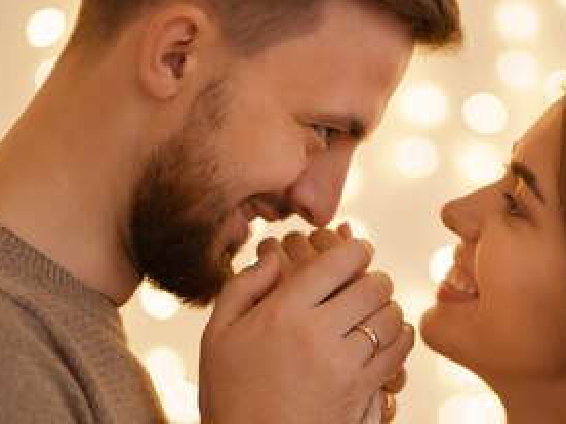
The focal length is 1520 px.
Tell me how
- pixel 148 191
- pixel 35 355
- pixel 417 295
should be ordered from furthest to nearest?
pixel 417 295 > pixel 148 191 > pixel 35 355

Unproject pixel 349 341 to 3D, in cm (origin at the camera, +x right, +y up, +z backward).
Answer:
(6, -11, -125)

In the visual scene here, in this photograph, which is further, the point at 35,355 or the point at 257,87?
the point at 257,87

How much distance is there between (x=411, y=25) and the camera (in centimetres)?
134

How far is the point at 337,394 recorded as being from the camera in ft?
3.98

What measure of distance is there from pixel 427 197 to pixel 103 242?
514 mm

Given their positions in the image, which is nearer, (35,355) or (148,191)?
(35,355)

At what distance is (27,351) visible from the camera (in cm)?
104

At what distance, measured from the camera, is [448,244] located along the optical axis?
1.65 meters

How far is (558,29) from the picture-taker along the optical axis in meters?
1.67

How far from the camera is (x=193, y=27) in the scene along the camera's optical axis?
49.0 inches

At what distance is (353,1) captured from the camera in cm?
131

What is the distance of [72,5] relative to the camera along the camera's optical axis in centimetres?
163

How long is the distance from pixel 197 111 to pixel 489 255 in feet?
0.95

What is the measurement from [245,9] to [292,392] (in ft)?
1.05

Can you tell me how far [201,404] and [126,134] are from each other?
23 centimetres

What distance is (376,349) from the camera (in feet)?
4.18

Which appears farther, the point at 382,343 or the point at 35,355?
the point at 382,343

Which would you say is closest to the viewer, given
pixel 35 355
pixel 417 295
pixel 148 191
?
pixel 35 355

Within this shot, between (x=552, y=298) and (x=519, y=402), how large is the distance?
0.41 feet

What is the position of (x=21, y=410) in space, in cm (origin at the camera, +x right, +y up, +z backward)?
(-17, -13, -99)

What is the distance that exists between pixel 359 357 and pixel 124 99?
0.28m

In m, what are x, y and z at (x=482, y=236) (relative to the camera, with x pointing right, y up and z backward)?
(0.18, -0.02, -1.34)
